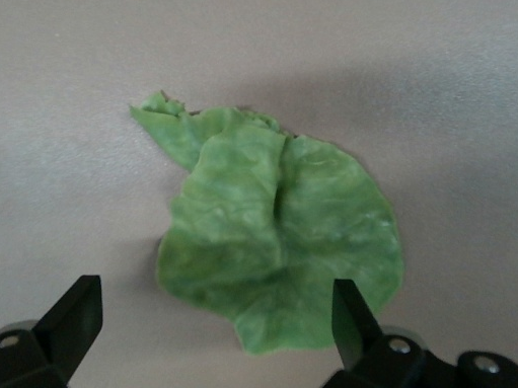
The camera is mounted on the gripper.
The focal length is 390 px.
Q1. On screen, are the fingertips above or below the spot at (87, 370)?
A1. above

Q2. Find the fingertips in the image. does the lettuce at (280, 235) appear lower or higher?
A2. higher

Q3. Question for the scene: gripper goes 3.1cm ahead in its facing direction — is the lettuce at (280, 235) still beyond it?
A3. no

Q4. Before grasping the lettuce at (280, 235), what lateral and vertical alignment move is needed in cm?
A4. 2.7cm right, 2.2cm up

